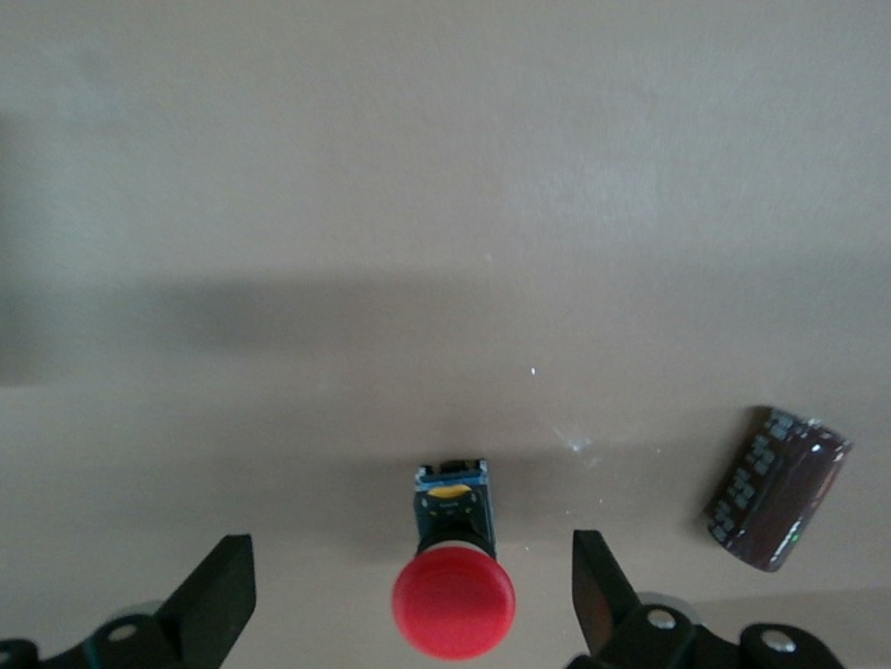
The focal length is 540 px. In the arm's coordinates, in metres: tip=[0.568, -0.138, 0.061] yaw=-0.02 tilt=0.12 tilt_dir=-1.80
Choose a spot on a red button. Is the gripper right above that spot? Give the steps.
Red button: pixel (453, 602)
Going straight down, the gripper lands at: (425, 478)
Gap right in the picture ≈ 0.011 m
Gap up in the picture ≈ -0.019 m
Picture right, in the arm's axes = (cos(yaw), sin(yaw)) = (cos(-0.02), sin(-0.02)) = (1.000, -0.020)
Picture up, in the arm's axes = (-sin(yaw), cos(yaw)) = (0.020, 1.000)
Move = gap right × picture right + gap up × picture up = 0.011 × (1.000, -0.020) + (-0.019) × (0.020, 1.000) = (0.011, -0.019) m
New position = tip + move = (0.568, -0.138) + (0.011, -0.019) = (0.579, -0.157) m
Distance to move = √(0.011² + (-0.019)²) = 0.022 m
Lined up (within 0.02 m)? 0.022 ≥ 0.02, so no
